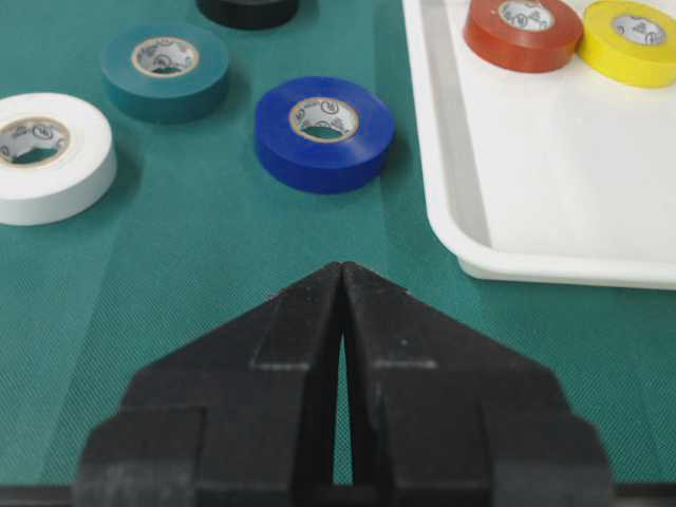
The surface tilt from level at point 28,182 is 4°.
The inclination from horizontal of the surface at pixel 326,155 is 0°.
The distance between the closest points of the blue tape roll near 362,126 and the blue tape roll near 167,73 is 2.6 centimeters.
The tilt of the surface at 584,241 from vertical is 89°.
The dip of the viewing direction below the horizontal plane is 50°.
